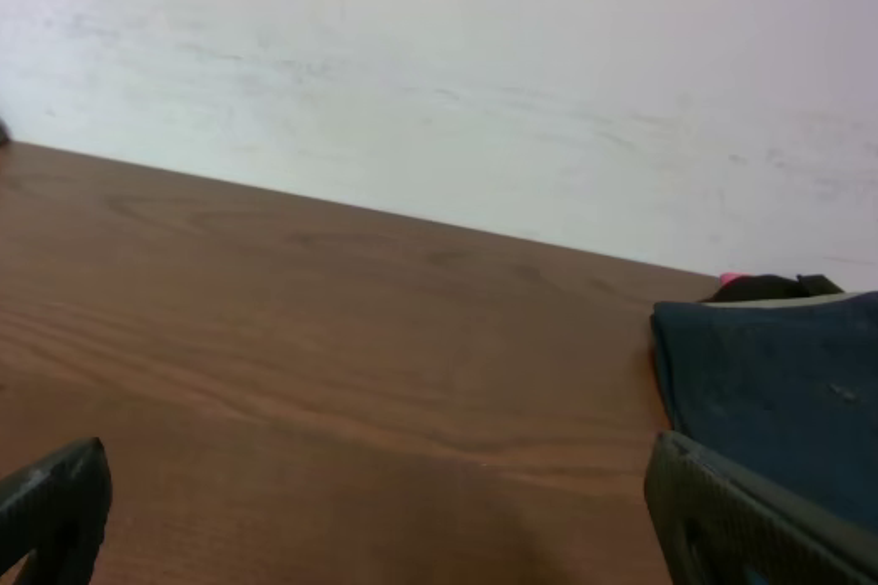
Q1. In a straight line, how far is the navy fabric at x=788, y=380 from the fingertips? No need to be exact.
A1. 0.44 meters

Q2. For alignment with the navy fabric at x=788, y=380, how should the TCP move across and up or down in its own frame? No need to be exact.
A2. right: 0.31 meters, down: 0.17 meters

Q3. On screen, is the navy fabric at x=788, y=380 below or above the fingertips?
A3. above

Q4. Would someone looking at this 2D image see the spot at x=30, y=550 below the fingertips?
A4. yes

